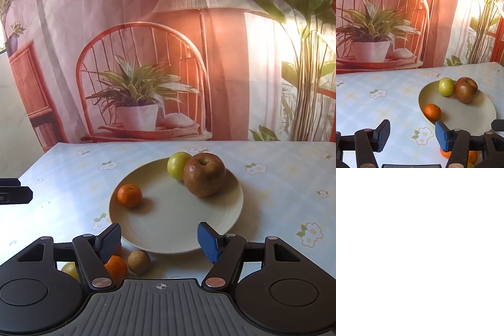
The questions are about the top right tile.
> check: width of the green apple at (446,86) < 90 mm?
yes
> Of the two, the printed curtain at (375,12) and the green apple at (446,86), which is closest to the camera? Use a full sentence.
Between the green apple at (446,86) and the printed curtain at (375,12), the nearer to the camera turns out to be the green apple.
